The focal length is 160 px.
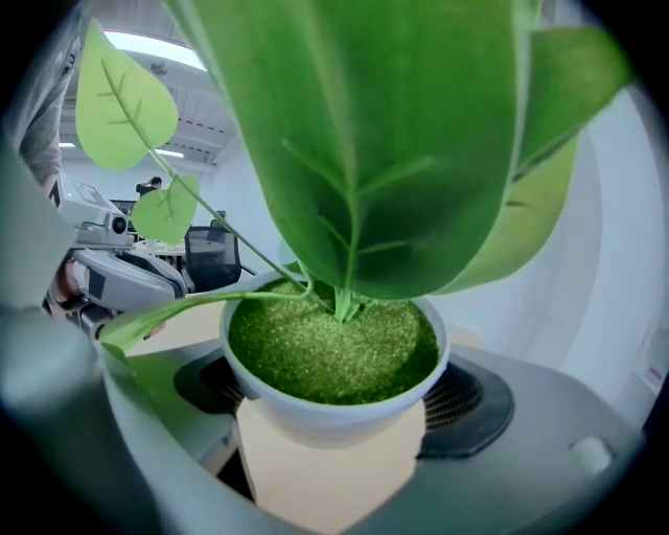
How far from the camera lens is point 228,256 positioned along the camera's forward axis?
48.18 inches

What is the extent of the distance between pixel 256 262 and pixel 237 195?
1180mm

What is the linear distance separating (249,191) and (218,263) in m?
1.113

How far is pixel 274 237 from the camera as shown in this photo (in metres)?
1.417

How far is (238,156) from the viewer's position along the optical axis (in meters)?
2.074

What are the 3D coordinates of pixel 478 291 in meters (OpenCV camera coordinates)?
(0.621, 0.119, 0.541)

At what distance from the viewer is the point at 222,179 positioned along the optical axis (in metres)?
2.650

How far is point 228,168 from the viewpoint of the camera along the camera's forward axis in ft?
7.909

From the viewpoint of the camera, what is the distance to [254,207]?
1673 mm

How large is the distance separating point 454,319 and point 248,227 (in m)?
2.122

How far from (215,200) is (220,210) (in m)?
0.694

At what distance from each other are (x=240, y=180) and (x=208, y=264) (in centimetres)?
156.1

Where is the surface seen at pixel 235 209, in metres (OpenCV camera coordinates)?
(-1.473, -0.807, 2.065)

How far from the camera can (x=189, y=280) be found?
78.2cm

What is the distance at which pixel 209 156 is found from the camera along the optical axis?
3276 mm

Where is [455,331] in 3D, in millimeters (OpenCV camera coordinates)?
(498, 282, 531)

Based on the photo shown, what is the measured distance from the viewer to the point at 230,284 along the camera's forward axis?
1.240 meters
